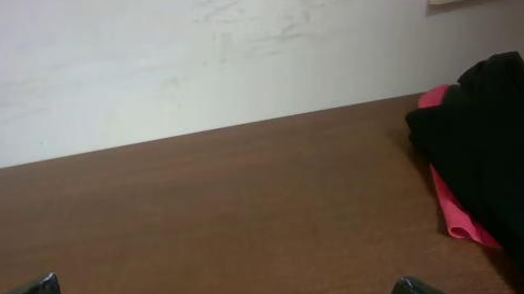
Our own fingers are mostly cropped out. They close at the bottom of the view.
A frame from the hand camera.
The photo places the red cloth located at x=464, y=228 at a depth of 12.2 in.
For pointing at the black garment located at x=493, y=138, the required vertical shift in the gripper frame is down.
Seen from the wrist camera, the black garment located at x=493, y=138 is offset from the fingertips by 11.2 in to the right.
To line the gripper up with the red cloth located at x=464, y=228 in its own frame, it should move 8.3 in to the right and 4.3 in down.
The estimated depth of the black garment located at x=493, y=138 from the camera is 14.5 in.
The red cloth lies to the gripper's right.
